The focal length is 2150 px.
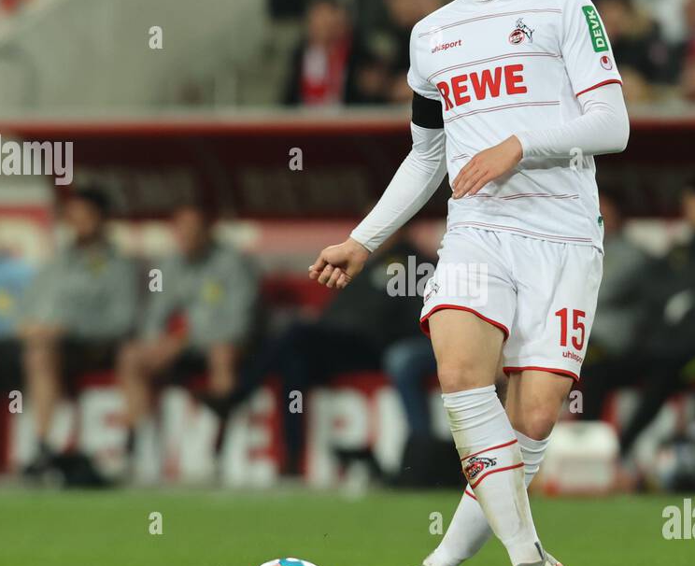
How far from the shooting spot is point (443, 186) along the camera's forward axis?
49.8ft

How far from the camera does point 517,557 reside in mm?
6349

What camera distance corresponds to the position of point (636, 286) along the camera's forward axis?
14333mm

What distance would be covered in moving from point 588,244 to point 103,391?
31.2ft

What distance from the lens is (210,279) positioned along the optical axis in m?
15.2

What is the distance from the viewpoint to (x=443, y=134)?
6.82 meters

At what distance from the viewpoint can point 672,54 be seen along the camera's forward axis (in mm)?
15701

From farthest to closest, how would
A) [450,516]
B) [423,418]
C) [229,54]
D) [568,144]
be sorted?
[229,54] → [423,418] → [450,516] → [568,144]

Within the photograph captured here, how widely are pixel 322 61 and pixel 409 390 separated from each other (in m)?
3.32

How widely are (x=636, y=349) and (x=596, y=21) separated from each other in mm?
7995

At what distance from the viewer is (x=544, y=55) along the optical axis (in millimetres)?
6519

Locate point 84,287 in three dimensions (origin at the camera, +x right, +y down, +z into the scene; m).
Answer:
(-1.89, 0.03, 15.55)

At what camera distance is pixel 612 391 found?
1442 centimetres

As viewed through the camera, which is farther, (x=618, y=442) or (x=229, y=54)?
(x=229, y=54)

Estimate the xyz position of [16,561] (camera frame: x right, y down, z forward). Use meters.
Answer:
(-1.42, 1.20, 9.30)

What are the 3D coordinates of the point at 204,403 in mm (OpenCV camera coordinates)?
(-1010, 853, 15205)

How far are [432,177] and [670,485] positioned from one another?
7.37 meters

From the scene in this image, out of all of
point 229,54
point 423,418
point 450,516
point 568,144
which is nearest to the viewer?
point 568,144

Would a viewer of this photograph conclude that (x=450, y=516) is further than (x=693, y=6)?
No

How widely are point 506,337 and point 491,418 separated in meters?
0.27

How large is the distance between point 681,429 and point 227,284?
3.35 meters

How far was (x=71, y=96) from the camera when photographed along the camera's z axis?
18.1 m

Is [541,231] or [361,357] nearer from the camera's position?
[541,231]
